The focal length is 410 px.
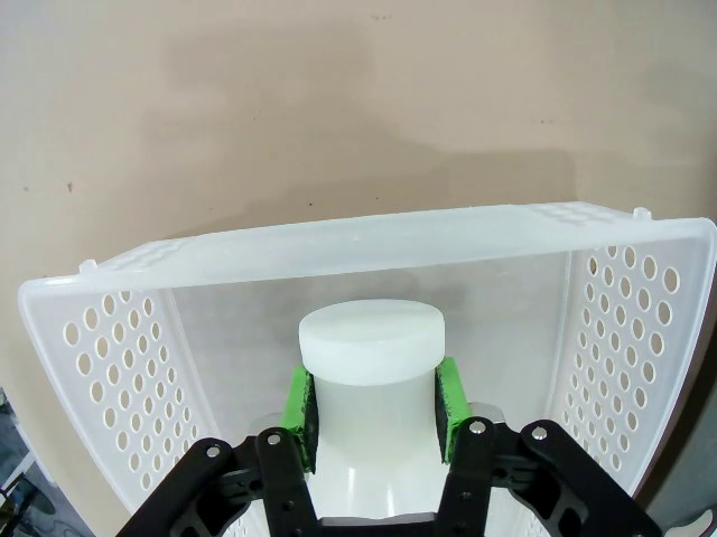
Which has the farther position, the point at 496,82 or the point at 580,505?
the point at 496,82

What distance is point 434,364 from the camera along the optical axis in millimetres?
138

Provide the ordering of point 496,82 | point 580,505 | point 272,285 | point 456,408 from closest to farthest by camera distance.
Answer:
point 580,505
point 456,408
point 496,82
point 272,285

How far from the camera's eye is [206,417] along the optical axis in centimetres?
19.6

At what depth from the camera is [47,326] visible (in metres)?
0.101

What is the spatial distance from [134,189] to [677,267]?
8.13 inches

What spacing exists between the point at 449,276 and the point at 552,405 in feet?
0.320

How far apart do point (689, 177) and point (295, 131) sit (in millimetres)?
188

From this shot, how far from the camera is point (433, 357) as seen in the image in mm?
137

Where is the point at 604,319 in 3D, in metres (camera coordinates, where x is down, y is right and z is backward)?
(0.019, 0.102, -0.147)

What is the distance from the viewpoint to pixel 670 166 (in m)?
0.147

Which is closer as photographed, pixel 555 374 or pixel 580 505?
pixel 580 505

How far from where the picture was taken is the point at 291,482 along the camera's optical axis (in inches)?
3.42

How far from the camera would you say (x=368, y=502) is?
13.9 centimetres

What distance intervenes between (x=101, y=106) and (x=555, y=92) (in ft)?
0.618

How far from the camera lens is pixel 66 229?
161mm

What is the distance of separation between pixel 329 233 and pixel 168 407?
0.442 feet

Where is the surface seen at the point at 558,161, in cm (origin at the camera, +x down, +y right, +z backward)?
(-4.6, 8.3, -15.0)

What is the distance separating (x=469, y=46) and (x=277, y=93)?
0.248ft

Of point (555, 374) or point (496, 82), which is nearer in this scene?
point (496, 82)

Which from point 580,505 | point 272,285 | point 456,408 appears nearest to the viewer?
point 580,505

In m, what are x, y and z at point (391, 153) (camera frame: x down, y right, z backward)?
(-0.046, 0.013, -0.150)

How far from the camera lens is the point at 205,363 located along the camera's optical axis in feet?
0.604
